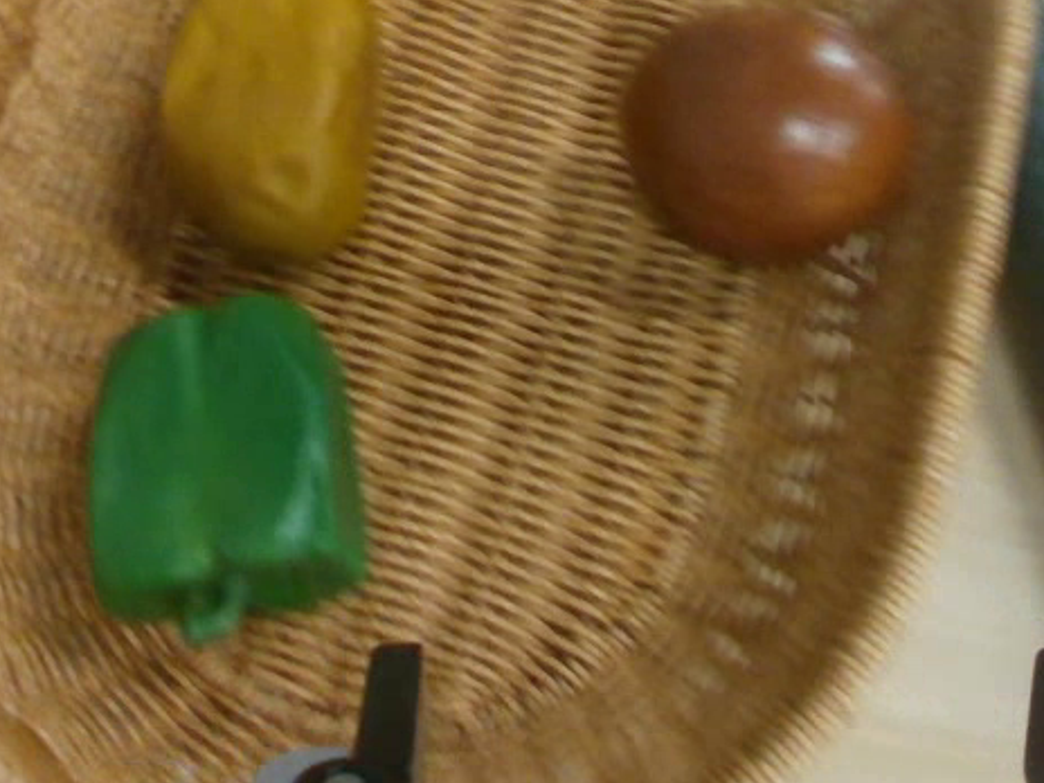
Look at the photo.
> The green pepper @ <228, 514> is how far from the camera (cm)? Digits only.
32.3
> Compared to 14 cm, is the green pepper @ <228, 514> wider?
No.
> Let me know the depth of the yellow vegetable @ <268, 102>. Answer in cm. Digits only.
35.8
